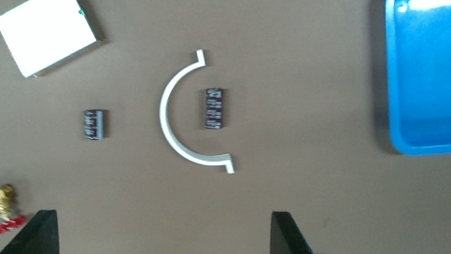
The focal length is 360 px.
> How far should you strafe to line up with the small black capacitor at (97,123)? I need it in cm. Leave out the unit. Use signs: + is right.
-13.2
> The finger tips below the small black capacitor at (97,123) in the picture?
yes
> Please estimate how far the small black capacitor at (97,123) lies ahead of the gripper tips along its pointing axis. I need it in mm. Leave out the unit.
410
